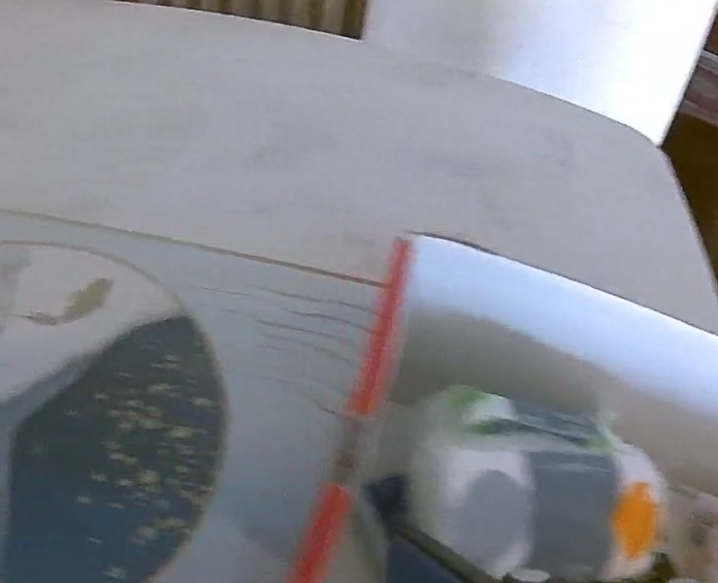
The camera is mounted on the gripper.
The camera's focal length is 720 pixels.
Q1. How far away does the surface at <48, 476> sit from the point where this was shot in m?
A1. Its depth is about 0.307 meters.

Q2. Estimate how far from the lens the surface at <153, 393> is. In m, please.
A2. Maybe 0.350 meters.

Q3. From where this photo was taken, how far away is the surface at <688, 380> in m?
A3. 0.311 meters or so.

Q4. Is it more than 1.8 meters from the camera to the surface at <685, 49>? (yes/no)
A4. no

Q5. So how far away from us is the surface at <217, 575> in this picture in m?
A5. 0.294 meters.

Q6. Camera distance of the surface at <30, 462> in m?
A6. Roughly 0.310 meters.

